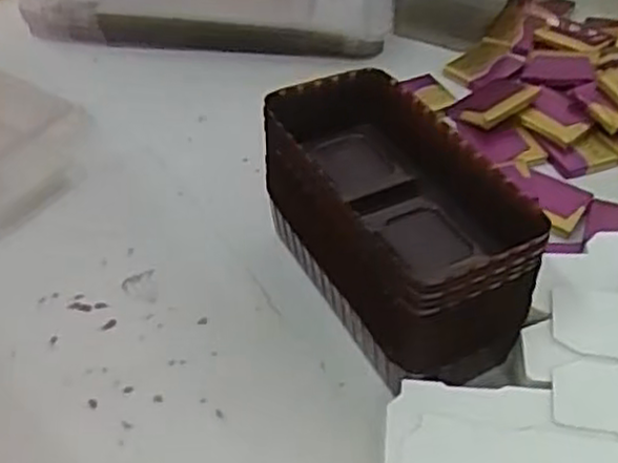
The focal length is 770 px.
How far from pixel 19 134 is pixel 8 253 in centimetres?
8.3

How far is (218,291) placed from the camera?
1.054 ft

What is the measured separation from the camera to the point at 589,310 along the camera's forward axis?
0.278 m

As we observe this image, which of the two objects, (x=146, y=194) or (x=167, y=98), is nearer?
(x=146, y=194)

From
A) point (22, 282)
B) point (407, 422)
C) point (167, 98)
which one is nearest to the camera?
point (407, 422)

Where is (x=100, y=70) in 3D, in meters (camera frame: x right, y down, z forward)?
(-0.117, -0.090, 0.436)

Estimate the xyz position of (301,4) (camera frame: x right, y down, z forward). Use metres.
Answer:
(-0.005, -0.131, 0.442)

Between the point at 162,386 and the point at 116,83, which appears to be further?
the point at 116,83

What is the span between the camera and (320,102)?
0.312 meters

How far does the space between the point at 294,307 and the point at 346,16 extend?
0.654ft

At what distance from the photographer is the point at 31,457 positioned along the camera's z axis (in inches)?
10.67

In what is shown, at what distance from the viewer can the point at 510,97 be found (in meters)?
0.387

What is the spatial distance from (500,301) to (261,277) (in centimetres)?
11.0

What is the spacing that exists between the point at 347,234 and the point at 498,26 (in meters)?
0.251

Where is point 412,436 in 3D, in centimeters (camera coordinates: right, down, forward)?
(3.3, 6.6, 24.7)

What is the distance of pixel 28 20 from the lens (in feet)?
1.500

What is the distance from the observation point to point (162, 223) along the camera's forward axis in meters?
0.350

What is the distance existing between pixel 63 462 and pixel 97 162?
160 mm

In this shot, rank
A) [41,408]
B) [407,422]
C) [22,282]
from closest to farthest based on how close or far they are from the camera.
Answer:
[407,422] < [41,408] < [22,282]

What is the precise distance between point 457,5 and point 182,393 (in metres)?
0.271

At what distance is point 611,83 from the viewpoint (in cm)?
38.7

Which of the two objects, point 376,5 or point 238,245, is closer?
point 238,245

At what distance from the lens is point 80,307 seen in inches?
12.44
